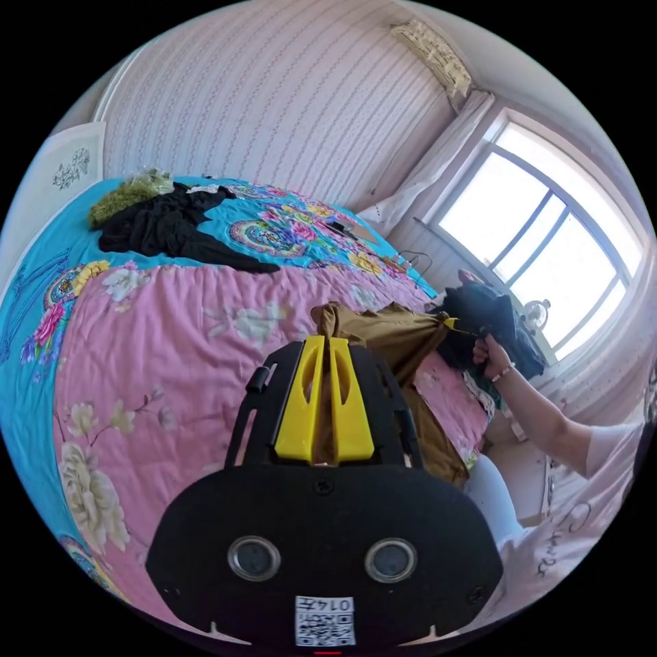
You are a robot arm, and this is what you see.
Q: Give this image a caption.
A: Handling brown fabric with a yellow-jawed gripper on a floral bed.
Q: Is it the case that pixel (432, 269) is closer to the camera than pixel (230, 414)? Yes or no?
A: No.
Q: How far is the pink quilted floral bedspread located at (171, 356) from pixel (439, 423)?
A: 734 millimeters.
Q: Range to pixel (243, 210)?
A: 846 millimeters.
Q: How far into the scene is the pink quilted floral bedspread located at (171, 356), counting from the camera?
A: 297 millimeters.
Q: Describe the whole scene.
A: A fisheye view shows a bedroom with striped, patterned wallpaper and a bright window on the right. A bed with pink and turquoise floral bedding has dark clothes and brown fabric lying on it. A black gripper with yellow jaws is in the foreground, and a person in a light top reaches in from the right.
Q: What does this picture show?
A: A black and yellow gripper holds brown fabric over a bed with pink and blue floral bedding, while a person's hand reaches in from the right.
